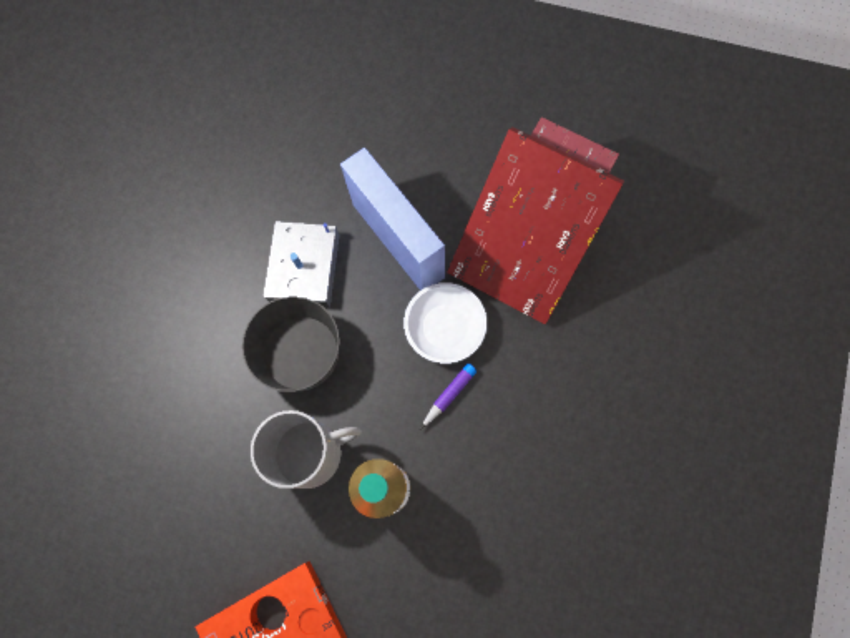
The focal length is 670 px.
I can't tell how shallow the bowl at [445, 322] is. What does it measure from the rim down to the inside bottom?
0.02 meters.
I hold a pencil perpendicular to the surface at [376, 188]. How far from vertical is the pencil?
1°.
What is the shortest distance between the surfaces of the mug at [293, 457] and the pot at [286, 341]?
0.03 meters.
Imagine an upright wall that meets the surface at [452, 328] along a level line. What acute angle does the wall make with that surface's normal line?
0°.
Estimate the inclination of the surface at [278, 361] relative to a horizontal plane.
0°.
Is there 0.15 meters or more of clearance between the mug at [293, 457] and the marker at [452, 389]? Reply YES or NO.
NO.
